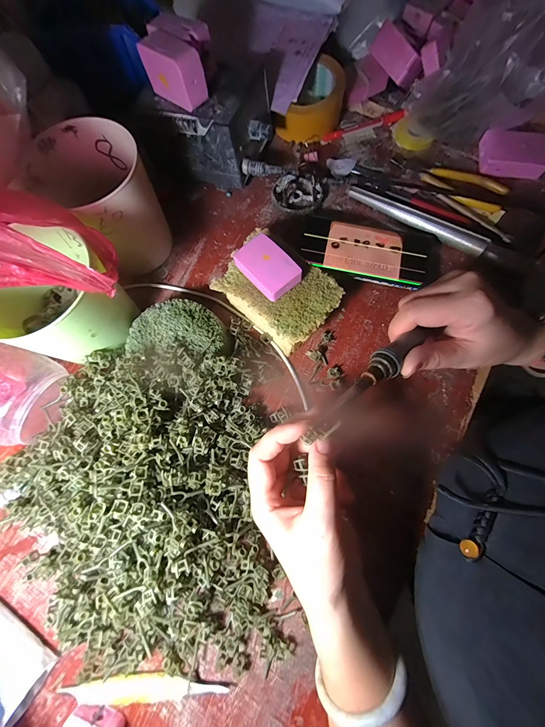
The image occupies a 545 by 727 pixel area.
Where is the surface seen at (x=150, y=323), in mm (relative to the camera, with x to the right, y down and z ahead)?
(-131, -43, 303)

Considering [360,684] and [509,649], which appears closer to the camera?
[509,649]

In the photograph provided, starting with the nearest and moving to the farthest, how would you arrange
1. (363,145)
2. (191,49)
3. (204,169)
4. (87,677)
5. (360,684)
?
(360,684)
(87,677)
(191,49)
(204,169)
(363,145)

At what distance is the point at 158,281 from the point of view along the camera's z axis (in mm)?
369

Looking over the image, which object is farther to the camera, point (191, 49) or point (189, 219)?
point (189, 219)

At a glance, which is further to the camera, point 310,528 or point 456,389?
point 456,389

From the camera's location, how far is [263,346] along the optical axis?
1.099 ft

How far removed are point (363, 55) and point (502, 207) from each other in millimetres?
306

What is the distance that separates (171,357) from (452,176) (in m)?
0.450

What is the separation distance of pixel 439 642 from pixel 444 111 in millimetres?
527

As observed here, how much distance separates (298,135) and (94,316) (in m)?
0.389

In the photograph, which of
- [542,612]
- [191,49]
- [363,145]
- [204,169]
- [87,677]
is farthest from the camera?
[363,145]

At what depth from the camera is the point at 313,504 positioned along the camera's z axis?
0.633 ft

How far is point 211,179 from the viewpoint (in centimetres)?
39.3

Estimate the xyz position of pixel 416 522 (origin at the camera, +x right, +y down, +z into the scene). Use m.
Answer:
(0.143, 0.158, 0.280)

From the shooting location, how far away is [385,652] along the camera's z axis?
0.210 meters

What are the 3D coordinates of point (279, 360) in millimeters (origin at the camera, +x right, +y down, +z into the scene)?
(8, -3, 330)

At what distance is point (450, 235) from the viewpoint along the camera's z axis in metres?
0.359

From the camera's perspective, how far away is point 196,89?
31.4 cm

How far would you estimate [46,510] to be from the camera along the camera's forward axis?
0.268 meters

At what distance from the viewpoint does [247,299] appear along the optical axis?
0.308m

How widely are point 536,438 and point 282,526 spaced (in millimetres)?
186

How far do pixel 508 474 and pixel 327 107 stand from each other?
0.496 metres
